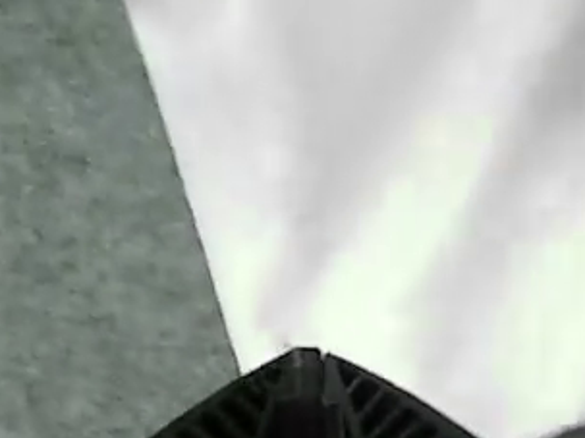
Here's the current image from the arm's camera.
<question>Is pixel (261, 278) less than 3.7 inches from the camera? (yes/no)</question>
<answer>no</answer>
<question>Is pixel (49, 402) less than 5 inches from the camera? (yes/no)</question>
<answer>no</answer>
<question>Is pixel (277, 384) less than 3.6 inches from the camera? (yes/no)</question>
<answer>no</answer>
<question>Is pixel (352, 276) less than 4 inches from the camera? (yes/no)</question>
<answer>no</answer>
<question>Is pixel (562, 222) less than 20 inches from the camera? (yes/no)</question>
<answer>yes</answer>
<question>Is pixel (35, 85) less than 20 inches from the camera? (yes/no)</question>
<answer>yes</answer>
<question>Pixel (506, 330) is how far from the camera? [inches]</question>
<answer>8.3 inches</answer>
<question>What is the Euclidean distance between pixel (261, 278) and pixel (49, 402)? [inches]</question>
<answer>2.6 inches</answer>
